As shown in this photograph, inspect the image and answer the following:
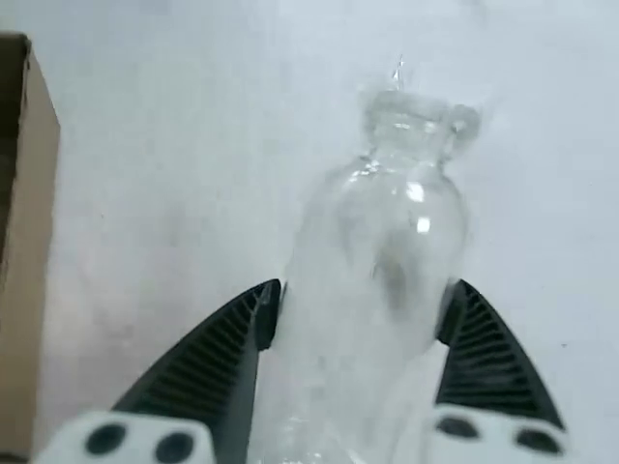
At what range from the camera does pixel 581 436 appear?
7.48 inches

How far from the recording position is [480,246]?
0.232 meters

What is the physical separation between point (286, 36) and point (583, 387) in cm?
26.1

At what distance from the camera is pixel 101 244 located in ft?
0.602

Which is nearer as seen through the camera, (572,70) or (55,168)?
(55,168)

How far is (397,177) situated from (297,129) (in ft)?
0.206

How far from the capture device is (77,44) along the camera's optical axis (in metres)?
0.240

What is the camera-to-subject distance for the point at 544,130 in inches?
11.71

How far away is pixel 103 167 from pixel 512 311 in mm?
207

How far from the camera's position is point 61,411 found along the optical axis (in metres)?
0.148

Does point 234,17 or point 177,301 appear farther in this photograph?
point 234,17

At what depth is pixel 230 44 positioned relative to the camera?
27.0 centimetres

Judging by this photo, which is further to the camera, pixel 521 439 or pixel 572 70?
pixel 572 70

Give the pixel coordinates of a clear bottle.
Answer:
[377,262]

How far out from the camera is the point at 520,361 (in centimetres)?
9.3

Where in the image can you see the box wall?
(24, 243)

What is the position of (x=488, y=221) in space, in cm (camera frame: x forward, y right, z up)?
(24.3, 9.5, 0.6)

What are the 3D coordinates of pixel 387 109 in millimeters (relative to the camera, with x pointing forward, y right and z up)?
(270, 43, 76)
